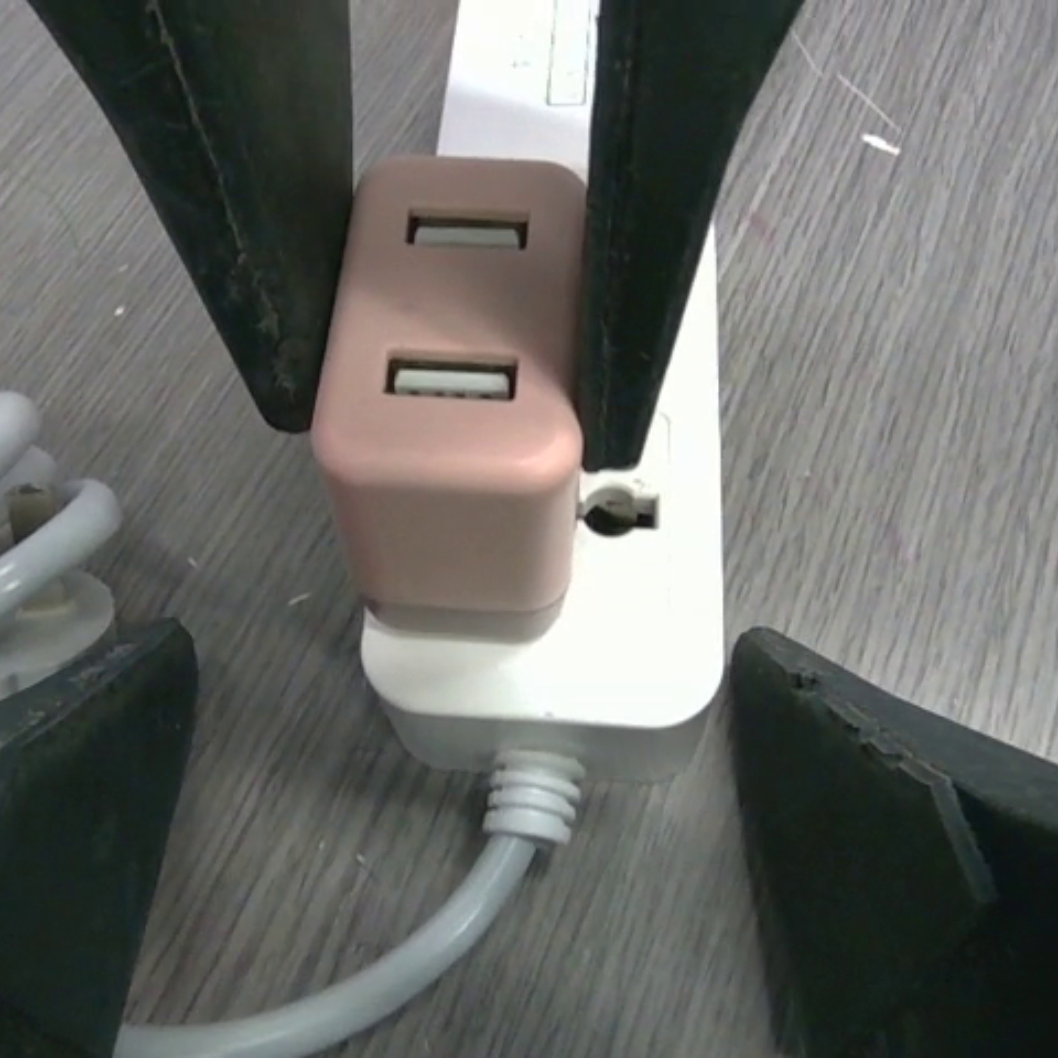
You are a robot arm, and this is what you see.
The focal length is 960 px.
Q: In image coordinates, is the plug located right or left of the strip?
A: left
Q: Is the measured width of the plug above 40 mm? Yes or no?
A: no
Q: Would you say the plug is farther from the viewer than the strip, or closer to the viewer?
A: closer
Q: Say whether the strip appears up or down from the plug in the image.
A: down
